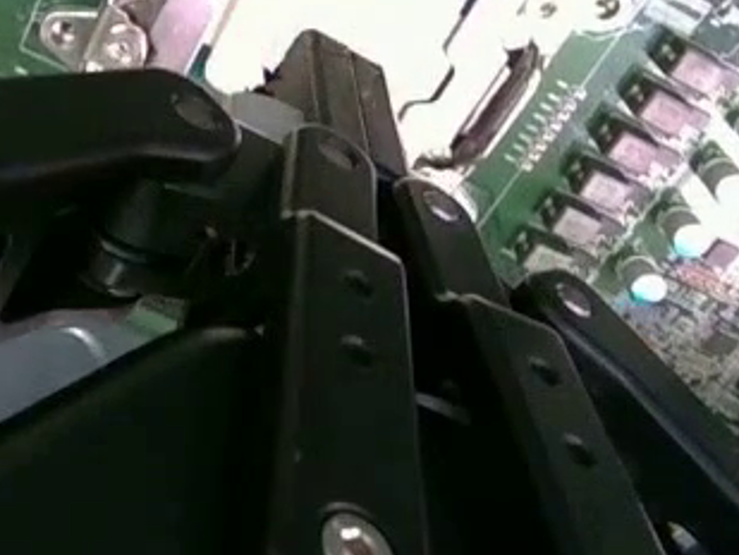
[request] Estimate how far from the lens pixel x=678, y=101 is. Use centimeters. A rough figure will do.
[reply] 20
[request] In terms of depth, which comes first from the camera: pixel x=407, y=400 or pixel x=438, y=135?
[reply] pixel x=407, y=400
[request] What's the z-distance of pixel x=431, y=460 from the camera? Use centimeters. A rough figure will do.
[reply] 9
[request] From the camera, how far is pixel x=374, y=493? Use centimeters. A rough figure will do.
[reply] 7
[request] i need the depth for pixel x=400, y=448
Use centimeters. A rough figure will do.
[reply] 8
